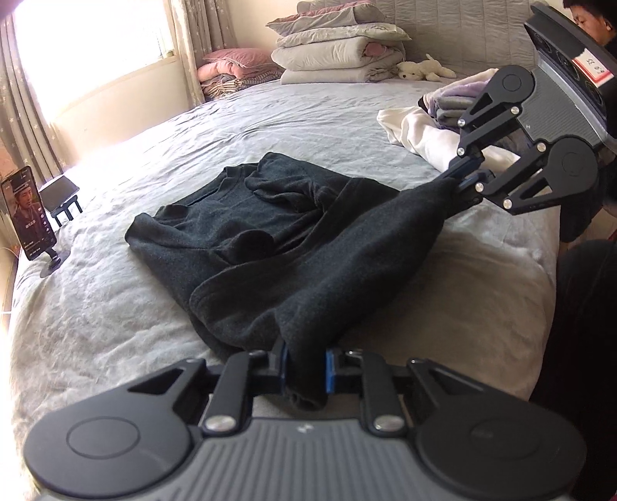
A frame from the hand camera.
Query: Find the distance between the spot at pixel (470,372) and the camera.
A) 3.5 inches
B) 6.7 inches
C) 1.9 inches
D) 1.0 inches
Result: B
Query: Find the distance between the spot at pixel (209,74) and the camera.
A) 45.6 inches
B) 75.8 inches
Result: B
Query: Find the distance between the spot at pixel (224,352) and the camera.
A) 14.1 inches
B) 25.0 inches
C) 7.9 inches
D) 4.5 inches
Result: C
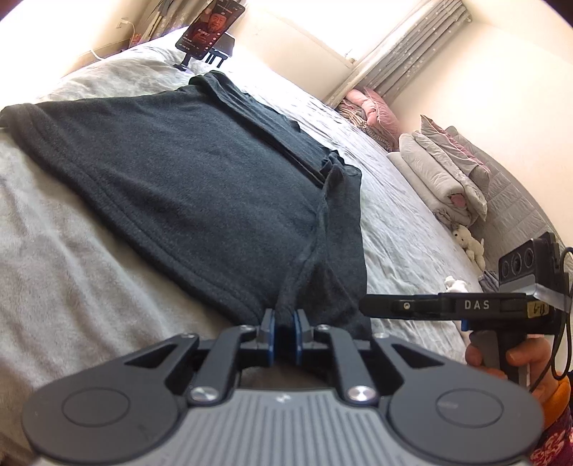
Query: Find the distance between the spot at pixel (330,34) and the camera.
A) 28.6 inches
B) 80.3 inches
C) 134.4 inches
D) 47.9 inches
Result: B
Query: Find the distance between the spot at pixel (305,151) and the camera.
A) 11.2 inches
B) 18.9 inches
C) 6.6 inches
D) 3.9 inches
Result: B
Query: Find the distance between the spot at pixel (240,34) and the camera.
A) 71.0 inches
B) 233.2 inches
C) 156.9 inches
D) 105.6 inches
Result: A
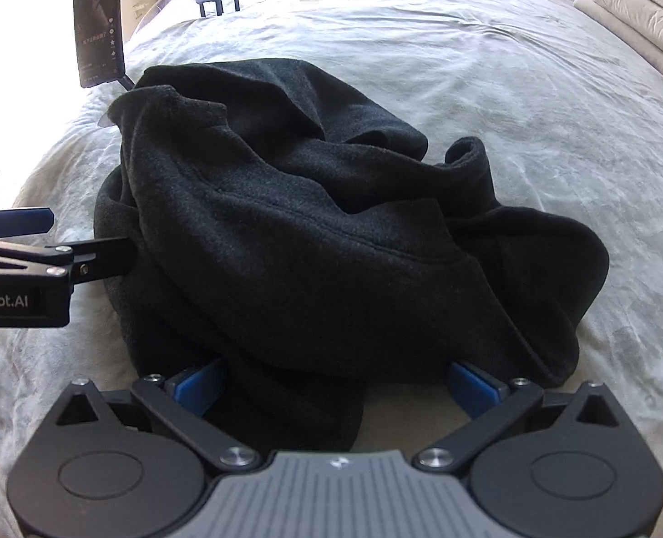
Query: Find the distance between the spot at pixel (404,16) and the camera.
A) 51.5 inches
B) 88.5 inches
C) 17.4 inches
D) 30.0 inches
Result: C
Query: Find the distance between the spot at pixel (467,248) and the camera.
A) 68.9 inches
B) 31.4 inches
C) 14.3 inches
D) 6.5 inches
Result: D
Query: Find the distance between the spot at pixel (451,84) and the camera.
A) 8.4 inches
B) 17.8 inches
C) 26.0 inches
D) 12.2 inches
Result: D
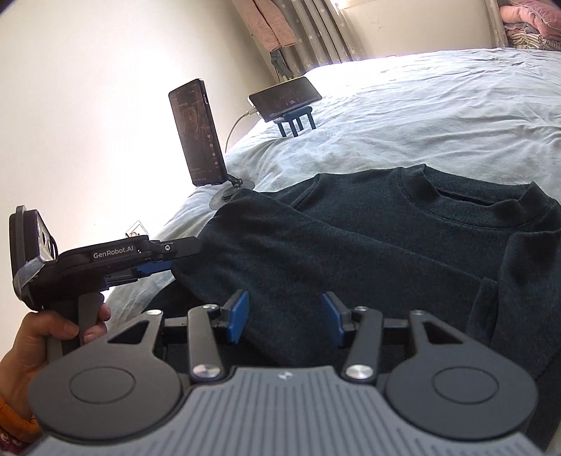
Query: Find the distance between the spot at pixel (259,322) and the camera.
A) 7.6 inches
B) 16.7 inches
C) 11.2 inches
Result: A
Query: Find the distance between the spot at pixel (350,98) and the camera.
A) 12.3 inches
B) 23.9 inches
Result: B
Query: Find the distance between the spot at pixel (417,112) and the camera.
A) 15.5 inches
B) 30.4 inches
Result: A
